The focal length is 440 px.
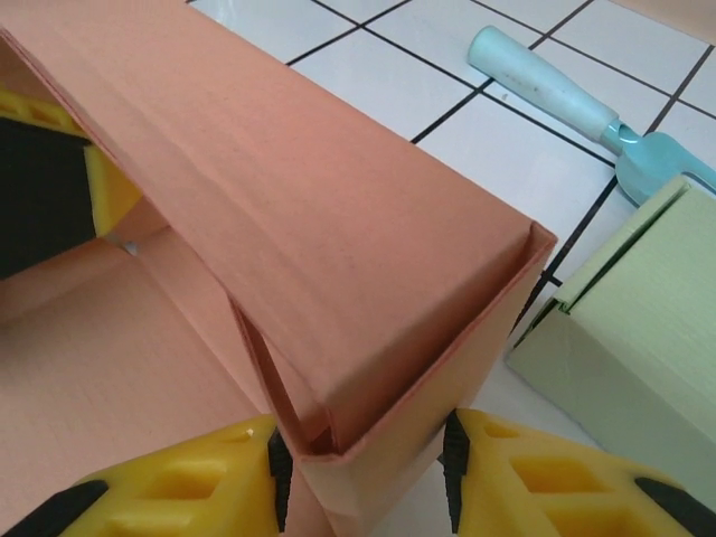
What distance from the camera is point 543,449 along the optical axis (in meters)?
0.071

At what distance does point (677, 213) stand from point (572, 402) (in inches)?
3.57

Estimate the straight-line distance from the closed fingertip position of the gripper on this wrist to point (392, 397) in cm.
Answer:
2.9

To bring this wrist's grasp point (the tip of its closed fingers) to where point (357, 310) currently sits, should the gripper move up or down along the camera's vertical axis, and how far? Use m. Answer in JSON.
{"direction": "up", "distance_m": 0.029}

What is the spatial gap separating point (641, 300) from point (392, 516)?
4.47 inches

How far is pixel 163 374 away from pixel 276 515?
0.322ft

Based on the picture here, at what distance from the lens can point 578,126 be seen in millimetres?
261

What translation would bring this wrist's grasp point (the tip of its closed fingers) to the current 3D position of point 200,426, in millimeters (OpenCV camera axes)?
(-57, 19, 60)

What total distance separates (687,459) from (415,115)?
8.22 inches

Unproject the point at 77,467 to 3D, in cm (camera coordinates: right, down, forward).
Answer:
(-9.1, 6.3, 14.2)

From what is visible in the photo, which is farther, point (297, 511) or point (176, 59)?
point (297, 511)

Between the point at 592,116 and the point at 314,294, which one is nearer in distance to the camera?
the point at 314,294

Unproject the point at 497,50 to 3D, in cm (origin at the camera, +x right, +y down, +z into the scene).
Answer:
(8.8, -13.9, 27.5)

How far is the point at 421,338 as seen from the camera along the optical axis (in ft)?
0.210

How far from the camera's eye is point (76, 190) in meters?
0.139

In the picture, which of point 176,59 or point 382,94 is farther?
point 382,94

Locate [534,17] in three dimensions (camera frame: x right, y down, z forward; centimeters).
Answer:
(13.9, -20.1, 34.4)

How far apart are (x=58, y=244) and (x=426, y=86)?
0.224m

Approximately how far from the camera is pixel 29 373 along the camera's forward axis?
0.519 ft

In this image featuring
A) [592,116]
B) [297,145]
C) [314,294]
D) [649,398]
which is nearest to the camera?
[314,294]

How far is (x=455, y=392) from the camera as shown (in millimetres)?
90

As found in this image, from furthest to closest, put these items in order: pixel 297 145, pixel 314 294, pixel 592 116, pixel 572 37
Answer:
pixel 572 37, pixel 592 116, pixel 297 145, pixel 314 294

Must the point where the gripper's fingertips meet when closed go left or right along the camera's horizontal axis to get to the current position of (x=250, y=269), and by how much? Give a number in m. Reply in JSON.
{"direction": "left", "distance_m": 0.018}

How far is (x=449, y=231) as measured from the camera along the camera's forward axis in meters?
0.072

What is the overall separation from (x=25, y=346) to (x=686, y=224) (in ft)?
0.859

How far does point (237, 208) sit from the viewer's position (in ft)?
0.235

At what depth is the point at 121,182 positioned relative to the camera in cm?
14.9
